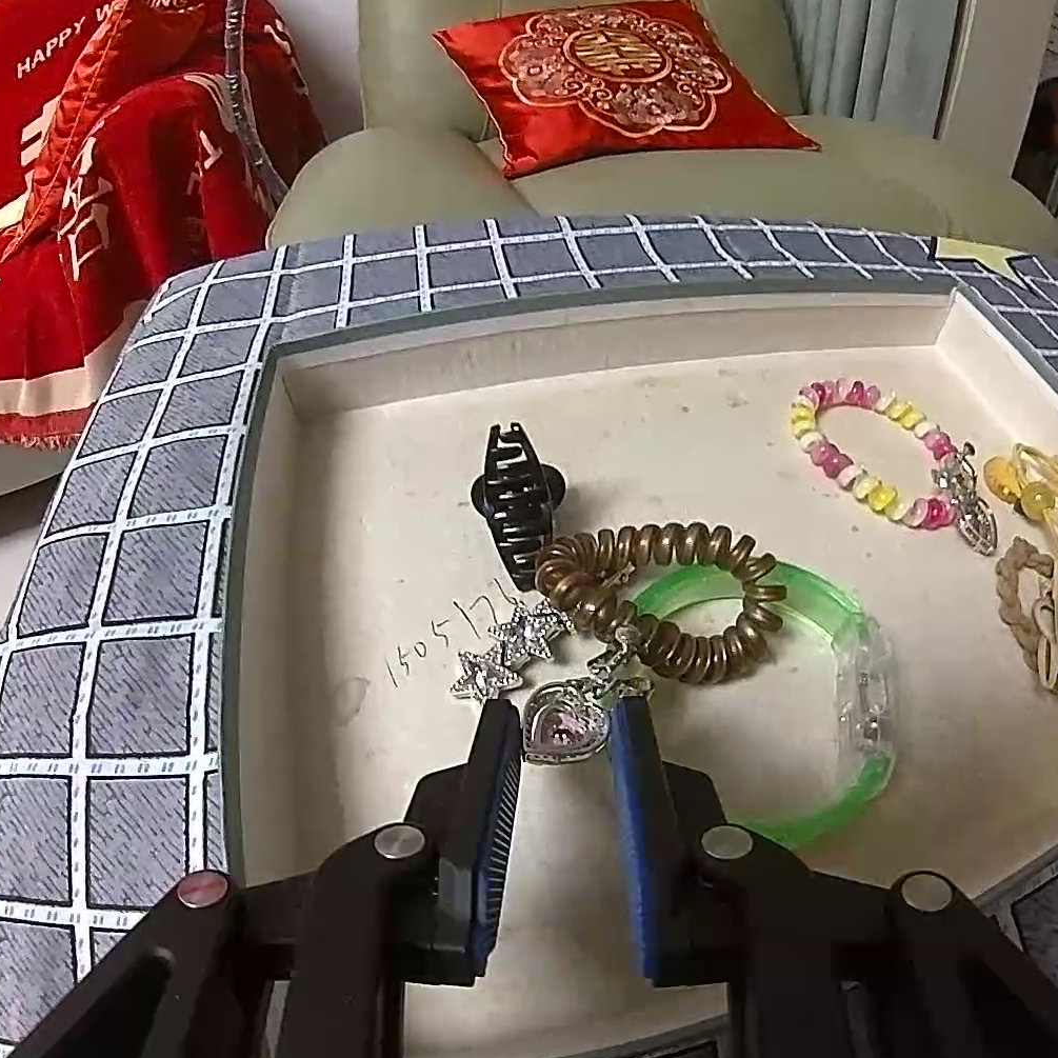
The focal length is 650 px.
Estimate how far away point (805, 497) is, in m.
0.200
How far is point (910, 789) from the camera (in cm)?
14.1
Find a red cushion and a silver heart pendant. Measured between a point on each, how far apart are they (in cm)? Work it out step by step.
Red cushion: pixel (570, 85), depth ≈ 66.2 cm
Silver heart pendant: pixel (563, 717), depth ≈ 14.1 cm
Difference in the image plane ≈ 62.0 cm
Depth difference = 66.2 - 14.1 = 52.1 cm
Total distance = sqrt(difference in the image plane^2 + depth difference^2) = sqrt(62.0^2 + 52.1^2) = 81.0 cm
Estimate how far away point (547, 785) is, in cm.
14.4
